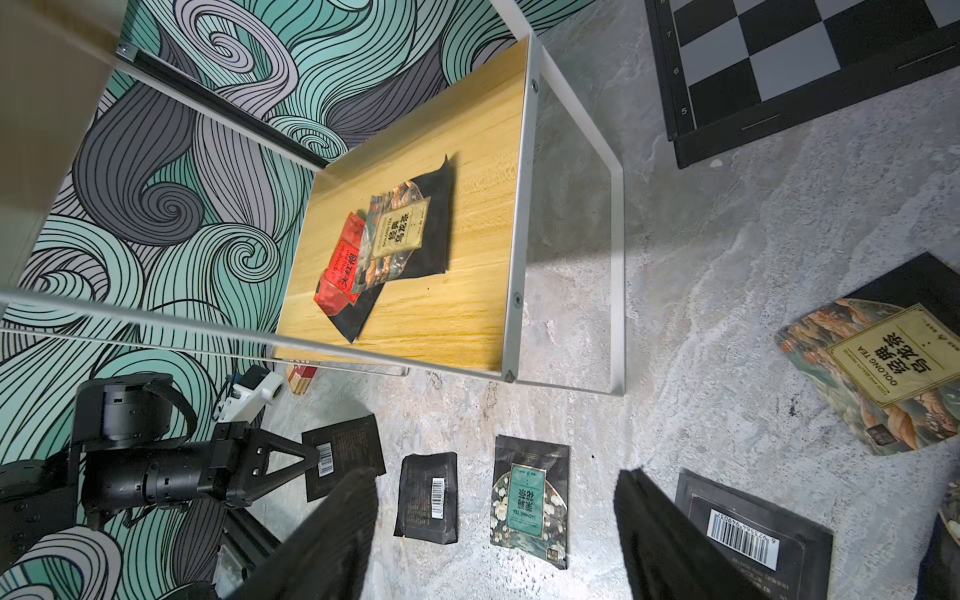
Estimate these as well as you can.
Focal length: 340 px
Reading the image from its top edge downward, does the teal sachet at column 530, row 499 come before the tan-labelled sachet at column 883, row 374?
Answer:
No
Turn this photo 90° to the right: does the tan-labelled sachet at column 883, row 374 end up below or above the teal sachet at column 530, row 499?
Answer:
Below
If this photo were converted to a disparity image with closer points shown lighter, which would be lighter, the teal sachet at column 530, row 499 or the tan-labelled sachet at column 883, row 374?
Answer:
The tan-labelled sachet
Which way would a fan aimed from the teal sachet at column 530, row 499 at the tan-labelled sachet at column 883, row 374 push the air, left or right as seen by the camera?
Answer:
Right
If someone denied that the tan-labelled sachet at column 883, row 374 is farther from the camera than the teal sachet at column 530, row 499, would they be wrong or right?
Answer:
Right
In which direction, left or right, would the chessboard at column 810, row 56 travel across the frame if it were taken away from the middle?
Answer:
Right
